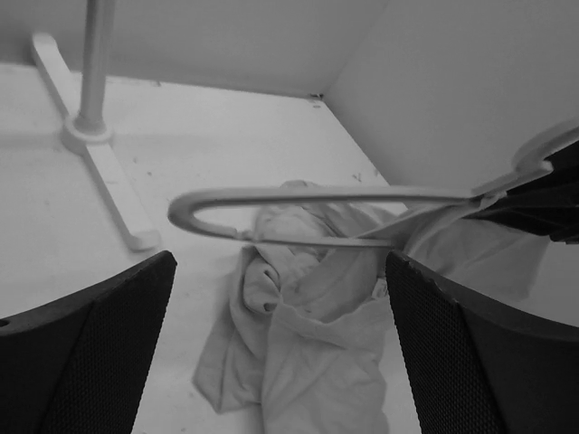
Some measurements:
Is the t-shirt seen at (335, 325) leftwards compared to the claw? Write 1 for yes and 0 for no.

0

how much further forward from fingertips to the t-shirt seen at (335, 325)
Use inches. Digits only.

2.1

